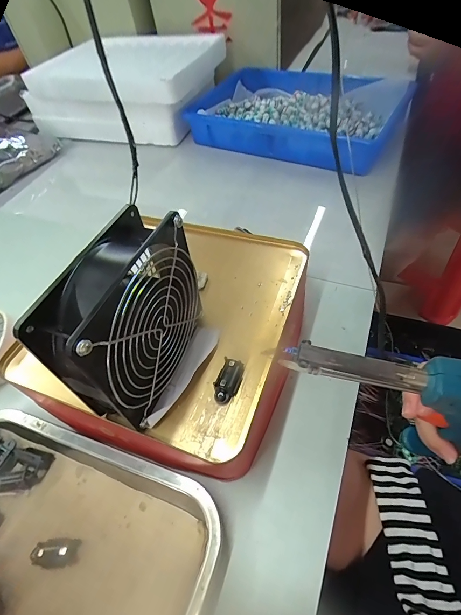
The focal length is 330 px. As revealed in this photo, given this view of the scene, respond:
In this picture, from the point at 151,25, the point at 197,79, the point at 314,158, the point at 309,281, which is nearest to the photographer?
the point at 309,281

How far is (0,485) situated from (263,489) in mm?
225

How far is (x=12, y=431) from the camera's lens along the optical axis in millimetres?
314

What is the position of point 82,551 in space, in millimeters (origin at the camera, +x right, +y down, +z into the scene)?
(-116, 192, 258)

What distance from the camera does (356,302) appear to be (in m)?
0.378

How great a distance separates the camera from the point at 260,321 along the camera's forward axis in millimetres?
303

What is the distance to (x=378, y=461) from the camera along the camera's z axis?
0.419 m

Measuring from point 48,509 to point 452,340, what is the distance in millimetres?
1278

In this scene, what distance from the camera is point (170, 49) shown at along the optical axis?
0.721 meters

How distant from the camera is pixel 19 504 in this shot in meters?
0.283

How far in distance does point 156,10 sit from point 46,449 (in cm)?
90.7

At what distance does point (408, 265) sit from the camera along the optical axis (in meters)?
1.266

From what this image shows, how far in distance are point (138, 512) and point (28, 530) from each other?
0.299ft

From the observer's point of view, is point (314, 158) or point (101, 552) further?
point (314, 158)

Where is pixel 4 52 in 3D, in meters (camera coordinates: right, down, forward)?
(-0.696, -0.785, 1.013)

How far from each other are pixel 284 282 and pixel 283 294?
0.049 ft

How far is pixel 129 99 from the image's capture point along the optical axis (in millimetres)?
600

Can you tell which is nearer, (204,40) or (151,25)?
(204,40)

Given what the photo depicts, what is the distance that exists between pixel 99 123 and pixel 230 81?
0.293 metres

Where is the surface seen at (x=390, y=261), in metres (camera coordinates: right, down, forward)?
(0.617, -0.178, 1.271)

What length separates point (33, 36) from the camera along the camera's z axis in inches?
30.18

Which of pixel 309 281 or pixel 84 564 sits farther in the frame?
pixel 309 281

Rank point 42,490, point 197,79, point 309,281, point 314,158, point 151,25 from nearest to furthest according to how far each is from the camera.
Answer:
point 42,490
point 309,281
point 314,158
point 197,79
point 151,25
